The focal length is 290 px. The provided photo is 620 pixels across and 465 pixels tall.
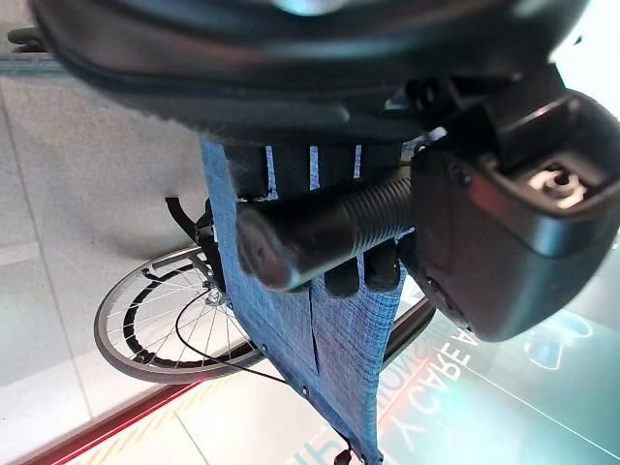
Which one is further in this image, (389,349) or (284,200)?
(389,349)

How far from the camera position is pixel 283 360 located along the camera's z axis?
482mm

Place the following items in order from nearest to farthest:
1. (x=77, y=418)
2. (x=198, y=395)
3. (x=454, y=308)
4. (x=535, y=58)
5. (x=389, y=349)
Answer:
(x=535, y=58) → (x=454, y=308) → (x=389, y=349) → (x=77, y=418) → (x=198, y=395)

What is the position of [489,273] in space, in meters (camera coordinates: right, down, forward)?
(0.035, 0.007, 0.061)

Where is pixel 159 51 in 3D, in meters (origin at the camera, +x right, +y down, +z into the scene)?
(-0.025, -0.028, 0.045)

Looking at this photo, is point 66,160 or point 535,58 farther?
point 66,160

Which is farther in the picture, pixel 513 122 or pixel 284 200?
pixel 284 200

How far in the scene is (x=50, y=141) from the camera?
618 mm

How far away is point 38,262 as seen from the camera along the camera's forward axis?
68.2 centimetres

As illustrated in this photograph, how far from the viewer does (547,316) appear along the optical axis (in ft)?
0.195

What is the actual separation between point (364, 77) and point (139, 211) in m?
0.904

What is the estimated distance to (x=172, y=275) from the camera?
877mm

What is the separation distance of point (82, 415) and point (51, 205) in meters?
0.667

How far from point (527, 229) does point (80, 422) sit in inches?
50.47

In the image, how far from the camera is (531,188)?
1.95 inches

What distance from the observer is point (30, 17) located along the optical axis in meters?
0.518

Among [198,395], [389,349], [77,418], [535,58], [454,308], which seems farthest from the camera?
[198,395]

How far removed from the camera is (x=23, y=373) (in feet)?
2.422

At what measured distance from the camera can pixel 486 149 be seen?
54 mm

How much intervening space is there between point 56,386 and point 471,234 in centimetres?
115.4

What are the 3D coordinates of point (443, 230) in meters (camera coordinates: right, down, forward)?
(0.028, -0.002, 0.069)

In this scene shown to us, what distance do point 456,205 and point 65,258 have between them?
0.930 meters

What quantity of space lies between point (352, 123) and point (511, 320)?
5.4 cm
